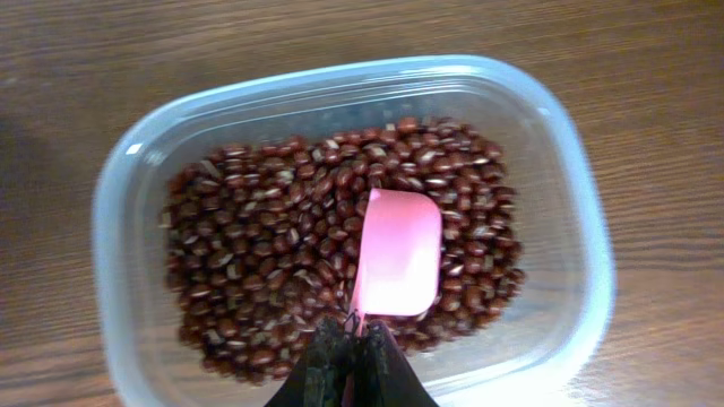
How far back from the lens is the point at 618,299? approx. 191 mm
Camera distance of the point at 171,289? approx. 129 mm
From where the camera stands, is the point at 257,296 or the point at 518,23 closer? the point at 257,296
Which is closest to the camera between the point at 95,50 and the point at 141,254? the point at 141,254
How long would a straight line from the point at 171,289 to the point at 677,65 be? approx. 292 mm
Compute the depth of the point at 677,65 in camera coordinates. approx. 216 mm
